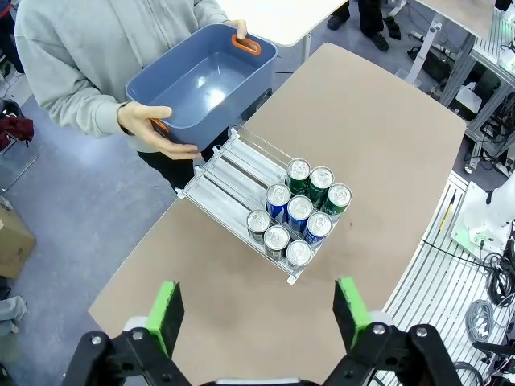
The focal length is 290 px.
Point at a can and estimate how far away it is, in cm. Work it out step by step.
Pixel: (298, 219)
Opposite edges: (287, 207), (308, 218)
Size in pixels = √((308 − 287)² + (218 − 207)²) = 24 px
Physical size ≈ 4.7 cm
Distance = focal length × physical size / size in pixels = 290 × 4.7 / 24 = 56.8 cm
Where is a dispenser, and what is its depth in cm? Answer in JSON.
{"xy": [229, 178], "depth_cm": 76.4}
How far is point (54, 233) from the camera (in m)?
1.663
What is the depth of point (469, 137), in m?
1.796
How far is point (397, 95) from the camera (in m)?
0.854
